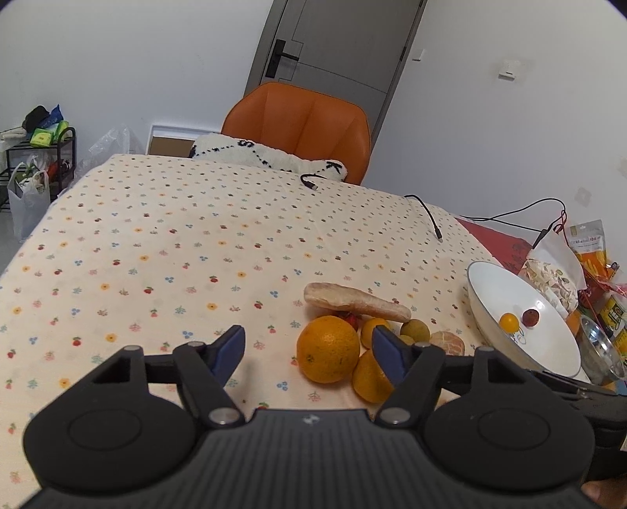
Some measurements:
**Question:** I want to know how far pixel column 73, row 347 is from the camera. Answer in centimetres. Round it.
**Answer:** 14 centimetres.

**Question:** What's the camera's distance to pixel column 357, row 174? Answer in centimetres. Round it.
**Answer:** 85 centimetres.

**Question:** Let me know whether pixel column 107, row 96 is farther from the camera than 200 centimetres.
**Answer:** No.

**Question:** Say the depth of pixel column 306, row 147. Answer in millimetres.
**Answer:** 917 millimetres.

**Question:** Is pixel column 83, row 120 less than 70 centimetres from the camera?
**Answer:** No.

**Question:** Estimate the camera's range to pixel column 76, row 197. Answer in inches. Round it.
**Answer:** 10 inches.

